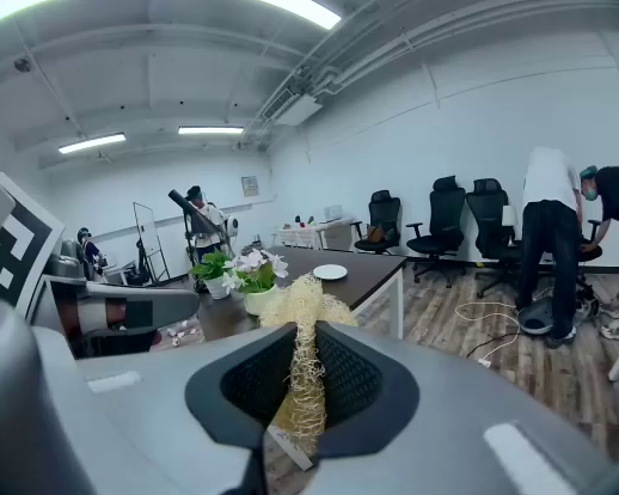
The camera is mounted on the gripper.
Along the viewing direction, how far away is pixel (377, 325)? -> 1.44 m.
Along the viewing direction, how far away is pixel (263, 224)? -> 4.92 m.
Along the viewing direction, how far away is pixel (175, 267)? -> 3.66 m.
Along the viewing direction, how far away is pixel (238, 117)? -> 3.02 m.
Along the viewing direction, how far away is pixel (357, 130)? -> 2.50 m.
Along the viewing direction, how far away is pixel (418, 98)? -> 1.67 m.
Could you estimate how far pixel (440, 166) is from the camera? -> 1.79 m.
